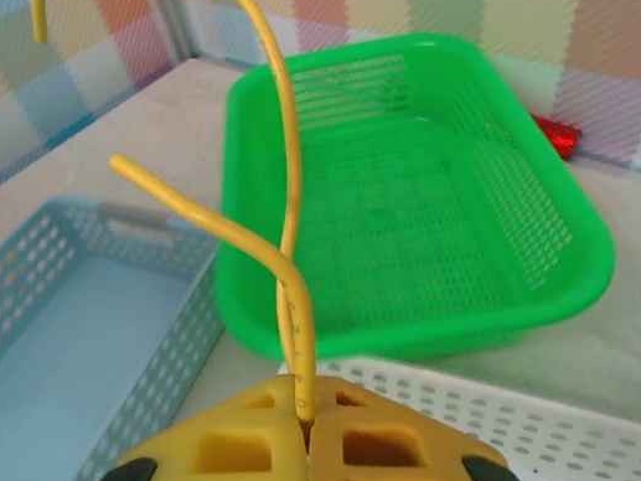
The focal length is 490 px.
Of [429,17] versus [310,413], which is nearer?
[310,413]

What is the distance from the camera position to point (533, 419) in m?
0.284

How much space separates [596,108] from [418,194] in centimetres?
20.1

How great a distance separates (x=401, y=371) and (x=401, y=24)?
435 millimetres

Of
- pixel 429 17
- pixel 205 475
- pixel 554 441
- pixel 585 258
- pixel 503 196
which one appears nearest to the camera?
pixel 205 475

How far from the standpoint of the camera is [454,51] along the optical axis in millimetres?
509

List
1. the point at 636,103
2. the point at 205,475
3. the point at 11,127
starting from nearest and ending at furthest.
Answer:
the point at 205,475 < the point at 636,103 < the point at 11,127

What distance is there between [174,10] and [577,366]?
2.506 ft

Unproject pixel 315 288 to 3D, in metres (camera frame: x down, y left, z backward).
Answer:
(0.043, 0.005, -0.443)

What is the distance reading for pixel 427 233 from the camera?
468mm

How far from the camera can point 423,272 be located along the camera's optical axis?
439mm

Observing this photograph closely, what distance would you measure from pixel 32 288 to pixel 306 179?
11.73 inches

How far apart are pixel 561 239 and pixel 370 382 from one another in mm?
172

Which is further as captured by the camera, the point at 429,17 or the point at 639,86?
the point at 429,17

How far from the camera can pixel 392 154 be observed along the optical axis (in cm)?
55.0

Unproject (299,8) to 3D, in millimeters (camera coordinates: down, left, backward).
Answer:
(-314, 28, -644)

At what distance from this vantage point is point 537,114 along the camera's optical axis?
0.544 metres

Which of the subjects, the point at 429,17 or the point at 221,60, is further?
the point at 221,60

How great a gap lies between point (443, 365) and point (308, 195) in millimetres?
230

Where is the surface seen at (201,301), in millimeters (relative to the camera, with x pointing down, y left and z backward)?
(47, 92, -376)

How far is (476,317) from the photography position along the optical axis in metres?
0.298

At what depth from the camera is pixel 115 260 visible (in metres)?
0.495

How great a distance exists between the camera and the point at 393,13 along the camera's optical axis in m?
0.566
